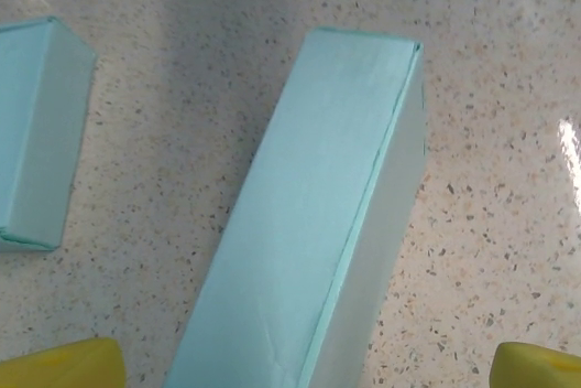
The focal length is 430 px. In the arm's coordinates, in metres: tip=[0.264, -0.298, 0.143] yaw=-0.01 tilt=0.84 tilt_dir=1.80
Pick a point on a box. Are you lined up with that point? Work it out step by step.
Box: at (300, 275)
Going straight down, the gripper lands at: (343, 361)
Error right in the picture ≈ -0.009 m
Error up in the picture ≈ 0.024 m
Picture right, in the arm's axes = (cos(yaw), sin(yaw)) = (cos(-0.01), sin(-0.01)) = (1.000, -0.010)
Picture up, in the arm's axes = (-sin(yaw), cos(yaw)) = (0.010, 1.000)
Move = error right × picture right + error up × picture up = -0.009 × (1.000, -0.010) + 0.024 × (0.010, 1.000) = (-0.009, 0.024) m
Target = tip + move = (0.264, -0.298) + (-0.009, 0.024) = (0.255, -0.274) m
Length of the move = √((-0.009)² + 0.024²) = 0.026 m
Lined up (within 0.02 m)? 0.026 ≥ 0.02, so no
